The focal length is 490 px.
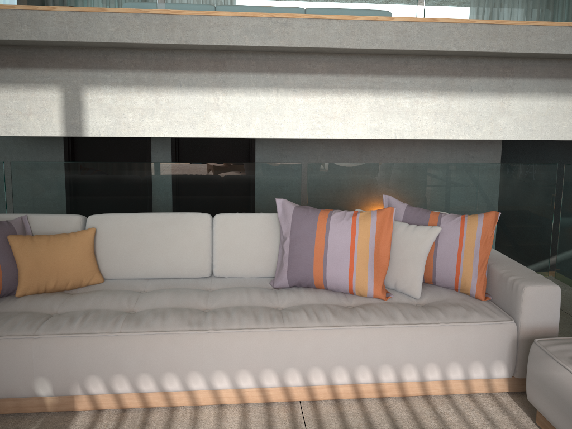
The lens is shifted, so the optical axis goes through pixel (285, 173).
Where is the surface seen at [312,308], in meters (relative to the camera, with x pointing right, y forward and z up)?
(0.13, 2.49, -0.68)

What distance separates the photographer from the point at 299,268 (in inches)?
107

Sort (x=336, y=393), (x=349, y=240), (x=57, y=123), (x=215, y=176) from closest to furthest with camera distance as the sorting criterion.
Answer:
(x=336, y=393)
(x=349, y=240)
(x=57, y=123)
(x=215, y=176)

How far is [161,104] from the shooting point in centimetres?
326

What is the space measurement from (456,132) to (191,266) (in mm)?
2026

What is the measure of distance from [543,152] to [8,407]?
7.69 meters

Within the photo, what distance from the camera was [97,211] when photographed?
381 cm

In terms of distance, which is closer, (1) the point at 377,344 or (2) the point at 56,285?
(1) the point at 377,344

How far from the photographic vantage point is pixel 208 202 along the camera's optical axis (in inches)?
153

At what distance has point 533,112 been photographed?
138 inches

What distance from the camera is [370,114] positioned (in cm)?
340

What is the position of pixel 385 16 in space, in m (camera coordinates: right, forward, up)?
(0.61, 3.03, 0.96)

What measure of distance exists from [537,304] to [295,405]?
126cm

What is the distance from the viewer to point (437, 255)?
275 cm

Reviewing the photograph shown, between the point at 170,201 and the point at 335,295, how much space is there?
173 cm

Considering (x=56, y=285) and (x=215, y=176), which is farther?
(x=215, y=176)

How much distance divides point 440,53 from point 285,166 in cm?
142

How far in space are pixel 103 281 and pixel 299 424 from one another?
4.51 ft

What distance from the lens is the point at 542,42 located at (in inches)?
124

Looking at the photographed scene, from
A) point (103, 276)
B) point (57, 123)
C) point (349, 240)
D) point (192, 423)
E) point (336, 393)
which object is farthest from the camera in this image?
point (57, 123)

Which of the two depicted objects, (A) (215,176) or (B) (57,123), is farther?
(A) (215,176)

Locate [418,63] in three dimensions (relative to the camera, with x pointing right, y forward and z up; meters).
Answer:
(0.91, 3.39, 0.75)

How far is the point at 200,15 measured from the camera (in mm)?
2933
